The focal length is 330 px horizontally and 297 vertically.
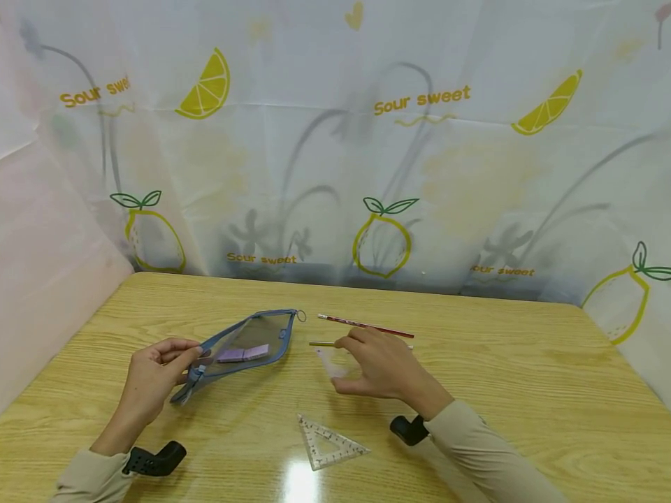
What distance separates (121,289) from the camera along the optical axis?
0.677 meters

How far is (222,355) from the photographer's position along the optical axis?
542 mm

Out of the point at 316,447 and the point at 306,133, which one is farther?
the point at 306,133

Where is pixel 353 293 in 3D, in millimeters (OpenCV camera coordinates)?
(38, 100, 705)

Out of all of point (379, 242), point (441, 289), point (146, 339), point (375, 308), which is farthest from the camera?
point (441, 289)

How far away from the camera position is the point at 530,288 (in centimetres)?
82.8

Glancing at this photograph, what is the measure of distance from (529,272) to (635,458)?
0.424 metres

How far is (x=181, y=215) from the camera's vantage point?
643 millimetres

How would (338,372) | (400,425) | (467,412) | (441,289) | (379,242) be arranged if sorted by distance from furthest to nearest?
1. (441,289)
2. (379,242)
3. (338,372)
4. (400,425)
5. (467,412)

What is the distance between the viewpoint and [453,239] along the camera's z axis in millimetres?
746

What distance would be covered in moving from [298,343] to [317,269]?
264 millimetres

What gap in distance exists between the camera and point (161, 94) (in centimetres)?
51.3

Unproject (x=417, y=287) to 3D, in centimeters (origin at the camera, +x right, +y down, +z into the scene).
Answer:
(20.7, 10.2, 84.3)

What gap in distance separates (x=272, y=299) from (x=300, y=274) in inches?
6.39

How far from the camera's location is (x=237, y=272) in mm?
816

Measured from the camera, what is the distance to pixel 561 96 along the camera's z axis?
0.552m

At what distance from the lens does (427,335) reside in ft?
2.027

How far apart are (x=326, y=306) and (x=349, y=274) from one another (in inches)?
6.88

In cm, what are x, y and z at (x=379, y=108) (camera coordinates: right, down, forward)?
(7.7, -27.6, 57.6)

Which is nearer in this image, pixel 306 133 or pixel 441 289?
pixel 306 133

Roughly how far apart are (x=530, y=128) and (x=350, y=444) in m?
0.625

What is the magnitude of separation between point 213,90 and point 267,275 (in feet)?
1.519

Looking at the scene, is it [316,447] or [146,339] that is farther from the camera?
[146,339]
